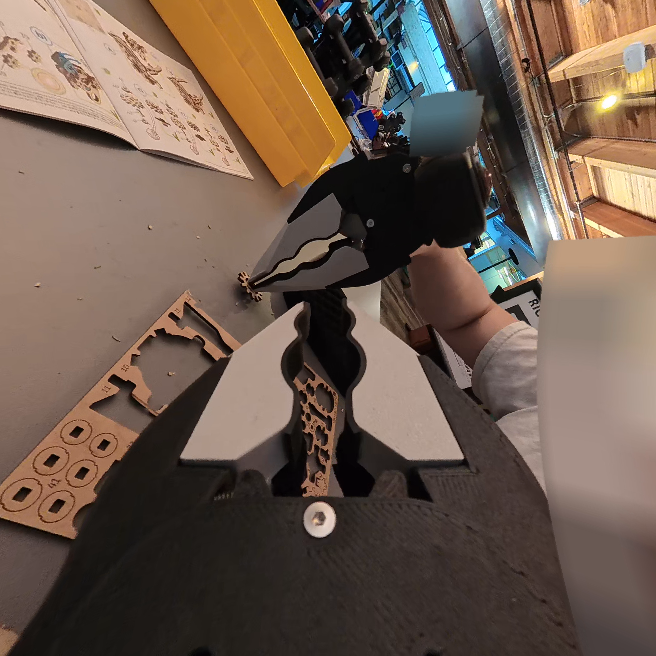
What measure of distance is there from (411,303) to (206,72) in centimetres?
443.9

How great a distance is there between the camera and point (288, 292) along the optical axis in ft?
0.978

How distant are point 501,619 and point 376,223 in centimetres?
20.6

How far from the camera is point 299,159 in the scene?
38.2 cm

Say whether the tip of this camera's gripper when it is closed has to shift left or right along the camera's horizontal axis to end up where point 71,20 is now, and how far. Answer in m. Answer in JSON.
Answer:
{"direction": "left", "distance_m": 0.194}

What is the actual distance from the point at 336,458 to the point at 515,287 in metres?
0.752

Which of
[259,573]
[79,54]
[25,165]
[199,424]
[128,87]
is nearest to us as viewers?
[259,573]

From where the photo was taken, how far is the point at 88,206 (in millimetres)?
166

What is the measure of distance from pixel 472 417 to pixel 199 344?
173 mm

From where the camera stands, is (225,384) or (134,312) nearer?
(225,384)

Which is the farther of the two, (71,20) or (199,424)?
(71,20)

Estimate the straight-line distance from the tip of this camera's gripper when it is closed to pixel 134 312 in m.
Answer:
0.114

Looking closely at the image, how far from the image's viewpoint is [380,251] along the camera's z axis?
21.6 cm

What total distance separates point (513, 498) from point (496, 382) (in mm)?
385

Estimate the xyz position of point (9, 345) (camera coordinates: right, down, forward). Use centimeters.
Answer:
(-13.3, 0.7, 11.5)

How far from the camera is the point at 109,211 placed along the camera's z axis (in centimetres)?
17.6

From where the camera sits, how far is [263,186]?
0.367 metres

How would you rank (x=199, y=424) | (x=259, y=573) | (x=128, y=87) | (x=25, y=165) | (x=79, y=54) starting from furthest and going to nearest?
(x=128, y=87), (x=79, y=54), (x=25, y=165), (x=199, y=424), (x=259, y=573)

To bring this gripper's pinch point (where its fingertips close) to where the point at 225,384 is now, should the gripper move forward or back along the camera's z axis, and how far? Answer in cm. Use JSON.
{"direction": "back", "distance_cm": 6.8}

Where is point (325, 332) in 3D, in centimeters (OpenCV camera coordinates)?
(-0.2, 0.5, 30.3)

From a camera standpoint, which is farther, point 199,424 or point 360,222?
point 360,222

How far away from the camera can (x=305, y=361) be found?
0.273 metres

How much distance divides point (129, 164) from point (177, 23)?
0.270 m

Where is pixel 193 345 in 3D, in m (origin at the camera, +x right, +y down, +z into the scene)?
(-0.091, 0.012, 0.186)

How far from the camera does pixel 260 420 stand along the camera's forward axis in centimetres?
7.3

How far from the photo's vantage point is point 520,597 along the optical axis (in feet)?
0.135

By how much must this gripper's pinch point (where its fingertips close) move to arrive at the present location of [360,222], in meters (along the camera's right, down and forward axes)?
(0.027, -0.071, 0.071)
